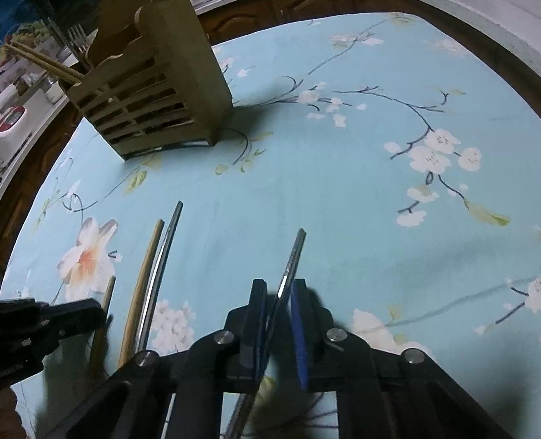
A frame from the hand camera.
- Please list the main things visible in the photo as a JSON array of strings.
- ["black gripper", "thin sticks", "slatted wooden holder", "fork", "floral table surface"]
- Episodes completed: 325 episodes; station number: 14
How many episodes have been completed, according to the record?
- 325 episodes
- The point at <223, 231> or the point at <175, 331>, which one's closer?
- The point at <175, 331>.
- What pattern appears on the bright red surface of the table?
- The table surface is light blue rather than bright red, and it bears a pattern of blossoms on branches.
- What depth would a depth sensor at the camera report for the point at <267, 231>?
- 15.3 centimeters.
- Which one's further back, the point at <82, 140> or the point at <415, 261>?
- The point at <82, 140>.
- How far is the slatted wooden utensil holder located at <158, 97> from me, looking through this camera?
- 18.6 centimeters.
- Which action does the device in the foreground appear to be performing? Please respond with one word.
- Grasping
